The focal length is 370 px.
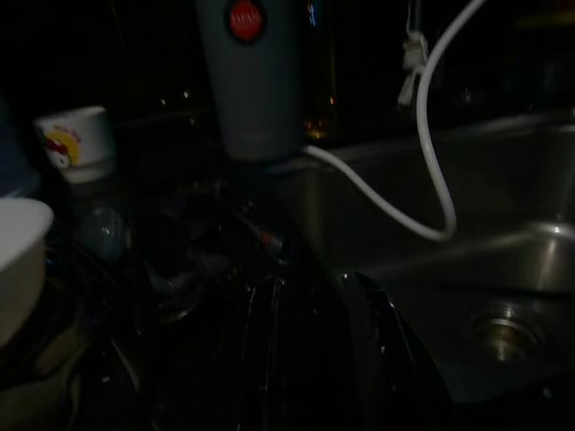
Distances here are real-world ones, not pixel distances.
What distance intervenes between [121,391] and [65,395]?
26mm

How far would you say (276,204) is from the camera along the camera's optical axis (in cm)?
35.3

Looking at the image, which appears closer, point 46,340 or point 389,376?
point 389,376

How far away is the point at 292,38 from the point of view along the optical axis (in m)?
0.425

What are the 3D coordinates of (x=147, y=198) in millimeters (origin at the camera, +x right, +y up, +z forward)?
(-150, 14, 383)

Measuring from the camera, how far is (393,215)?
494 mm

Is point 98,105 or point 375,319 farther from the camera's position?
point 98,105

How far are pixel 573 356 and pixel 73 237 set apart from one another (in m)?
0.568

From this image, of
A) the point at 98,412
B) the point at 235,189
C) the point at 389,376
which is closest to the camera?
the point at 389,376

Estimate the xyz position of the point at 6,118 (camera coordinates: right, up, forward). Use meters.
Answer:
(-0.344, 0.115, 0.438)

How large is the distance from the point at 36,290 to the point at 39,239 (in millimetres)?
31

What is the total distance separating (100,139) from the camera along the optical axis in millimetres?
468

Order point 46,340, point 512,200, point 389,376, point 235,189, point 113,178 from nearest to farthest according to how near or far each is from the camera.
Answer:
point 389,376, point 46,340, point 235,189, point 113,178, point 512,200

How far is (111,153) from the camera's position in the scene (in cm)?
48.9

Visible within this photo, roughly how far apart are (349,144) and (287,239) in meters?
0.294

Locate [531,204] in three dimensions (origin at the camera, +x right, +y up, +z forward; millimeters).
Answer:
(407, 13, 601)

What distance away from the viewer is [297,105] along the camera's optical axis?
47.0cm

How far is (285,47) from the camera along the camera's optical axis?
42.1cm

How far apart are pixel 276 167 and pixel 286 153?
2.6cm

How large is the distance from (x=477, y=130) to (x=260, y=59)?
1.131ft

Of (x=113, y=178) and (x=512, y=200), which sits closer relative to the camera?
(x=113, y=178)

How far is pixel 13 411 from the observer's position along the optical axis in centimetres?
15.5

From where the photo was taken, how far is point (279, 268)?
24.4 cm
